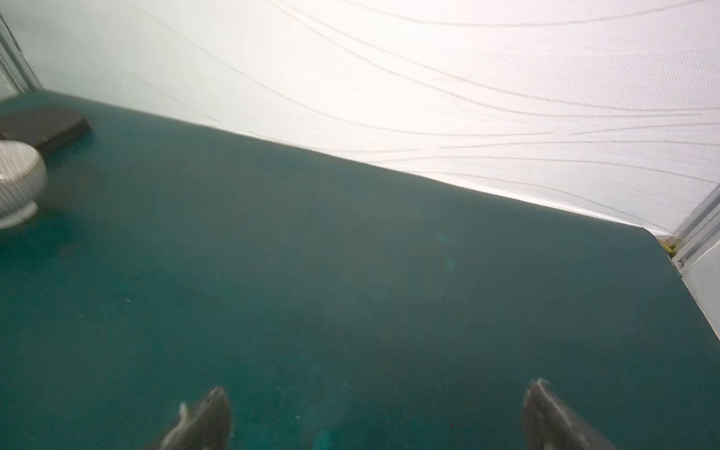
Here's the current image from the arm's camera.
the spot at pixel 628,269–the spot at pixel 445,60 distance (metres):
0.369
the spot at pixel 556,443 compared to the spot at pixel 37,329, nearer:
spot at pixel 556,443
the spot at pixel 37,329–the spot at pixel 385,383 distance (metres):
0.334
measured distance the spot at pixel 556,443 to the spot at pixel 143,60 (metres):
0.740
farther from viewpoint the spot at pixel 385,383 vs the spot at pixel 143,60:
spot at pixel 143,60
